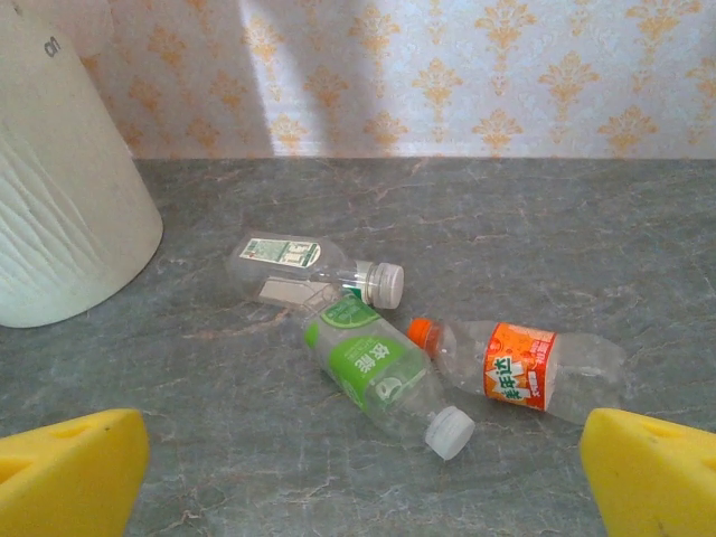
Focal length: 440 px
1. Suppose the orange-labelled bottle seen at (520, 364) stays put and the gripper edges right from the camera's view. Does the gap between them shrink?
yes
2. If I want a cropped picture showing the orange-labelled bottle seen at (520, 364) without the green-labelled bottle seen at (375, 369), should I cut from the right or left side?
left
